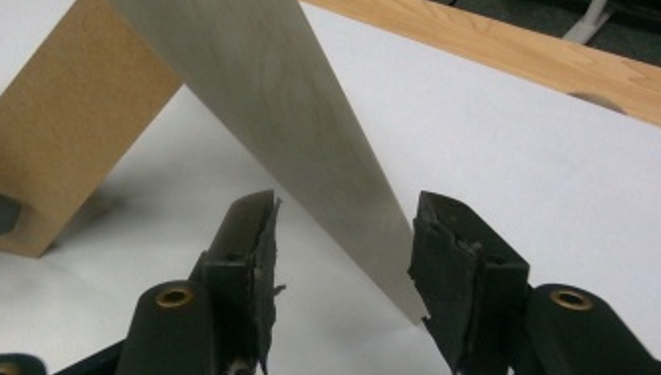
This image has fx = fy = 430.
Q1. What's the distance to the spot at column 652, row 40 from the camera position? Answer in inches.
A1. 57.1 inches

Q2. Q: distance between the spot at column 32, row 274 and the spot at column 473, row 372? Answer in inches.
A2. 9.1 inches

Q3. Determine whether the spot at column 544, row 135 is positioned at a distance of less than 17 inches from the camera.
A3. yep

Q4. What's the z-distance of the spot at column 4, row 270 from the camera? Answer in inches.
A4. 8.6 inches

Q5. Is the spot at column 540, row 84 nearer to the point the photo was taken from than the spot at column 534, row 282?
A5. nope

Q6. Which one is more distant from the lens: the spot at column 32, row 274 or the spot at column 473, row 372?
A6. the spot at column 32, row 274

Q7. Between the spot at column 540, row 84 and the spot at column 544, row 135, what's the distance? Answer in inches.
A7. 3.3 inches

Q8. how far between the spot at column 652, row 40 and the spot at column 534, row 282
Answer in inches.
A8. 63.9 inches

